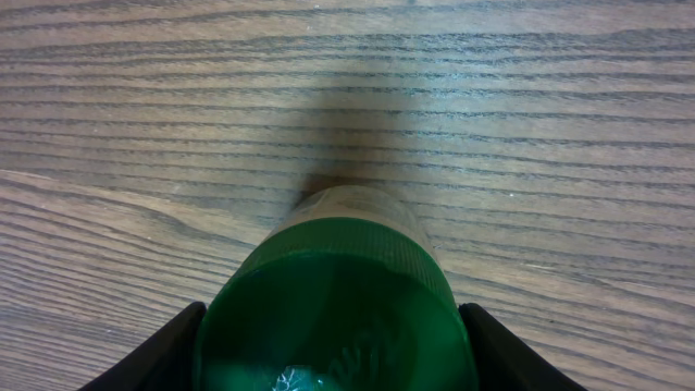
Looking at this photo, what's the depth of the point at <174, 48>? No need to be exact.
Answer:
The camera is 6 inches from the point at <174, 48>.
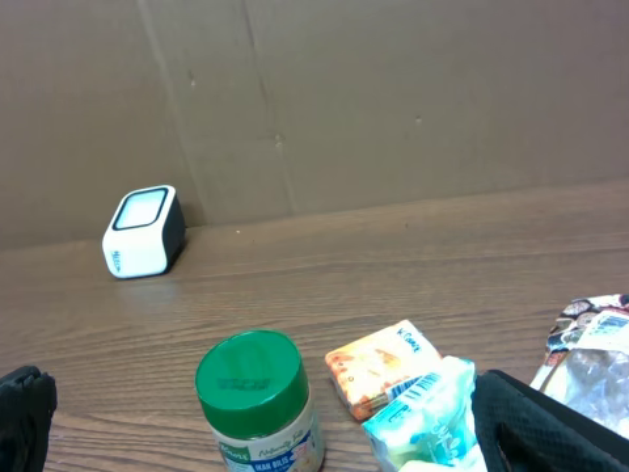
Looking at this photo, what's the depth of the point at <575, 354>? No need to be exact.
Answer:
The camera is 10 inches from the point at <575, 354>.
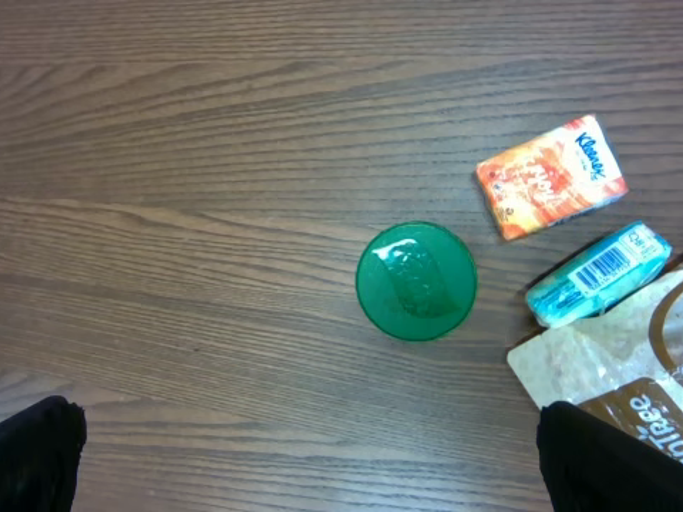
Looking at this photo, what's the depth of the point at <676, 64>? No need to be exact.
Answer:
The camera is 12 inches from the point at <676, 64>.
